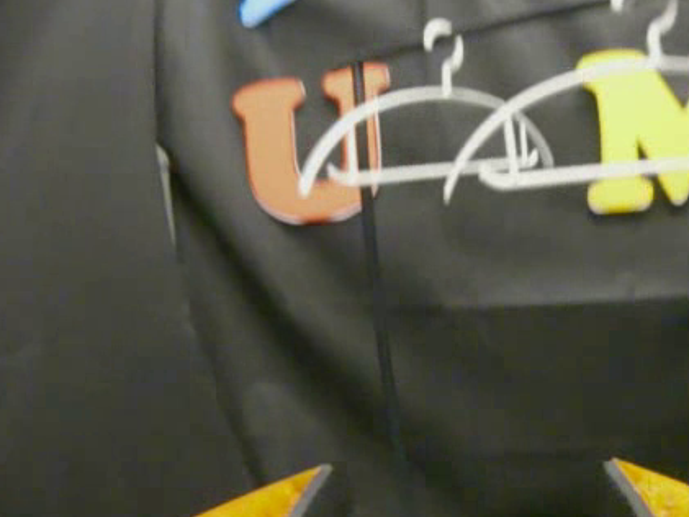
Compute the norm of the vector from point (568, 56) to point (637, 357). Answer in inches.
Approximately 22.7 inches.
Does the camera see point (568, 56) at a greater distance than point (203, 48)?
No
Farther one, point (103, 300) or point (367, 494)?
That's point (367, 494).
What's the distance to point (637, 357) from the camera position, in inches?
It's 29.5 inches away.
